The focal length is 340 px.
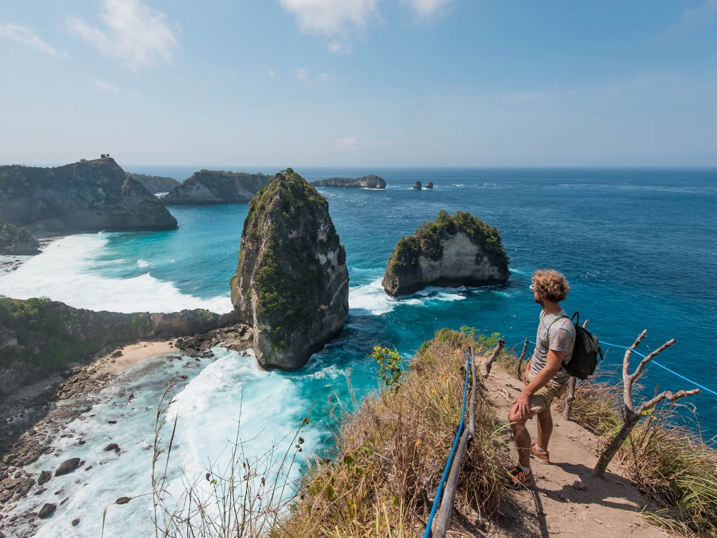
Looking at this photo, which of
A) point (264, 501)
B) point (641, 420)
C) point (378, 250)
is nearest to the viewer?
point (641, 420)

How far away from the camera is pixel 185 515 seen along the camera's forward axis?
49.6 feet

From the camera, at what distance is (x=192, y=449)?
1814 cm

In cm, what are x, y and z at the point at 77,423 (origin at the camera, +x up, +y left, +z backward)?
(-917, 1676, -2024)

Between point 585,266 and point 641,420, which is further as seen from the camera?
point 585,266

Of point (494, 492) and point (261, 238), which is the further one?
point (261, 238)

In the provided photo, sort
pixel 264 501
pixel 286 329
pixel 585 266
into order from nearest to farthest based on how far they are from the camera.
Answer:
pixel 264 501, pixel 286 329, pixel 585 266

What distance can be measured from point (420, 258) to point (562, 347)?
34716 millimetres

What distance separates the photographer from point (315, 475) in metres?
4.71

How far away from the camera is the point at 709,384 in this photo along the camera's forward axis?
72.4 ft

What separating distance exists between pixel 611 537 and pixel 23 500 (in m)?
23.0

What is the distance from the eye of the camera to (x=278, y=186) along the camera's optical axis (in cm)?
2999

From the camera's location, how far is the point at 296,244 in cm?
2834

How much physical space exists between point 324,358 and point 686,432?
22.8 metres

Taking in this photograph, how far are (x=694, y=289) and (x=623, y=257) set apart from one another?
1128 centimetres

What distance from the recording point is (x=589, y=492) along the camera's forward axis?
204 inches

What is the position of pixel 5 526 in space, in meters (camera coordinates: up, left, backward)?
(-11.11, 15.27, -14.64)

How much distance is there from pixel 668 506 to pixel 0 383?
3294 centimetres

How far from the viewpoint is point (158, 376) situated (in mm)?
24497

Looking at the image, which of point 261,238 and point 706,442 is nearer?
point 706,442

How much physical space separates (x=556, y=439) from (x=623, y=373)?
2.08 m

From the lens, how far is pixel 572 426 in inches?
284

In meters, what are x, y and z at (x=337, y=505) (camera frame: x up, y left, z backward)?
(-2.80, 0.25, -4.08)
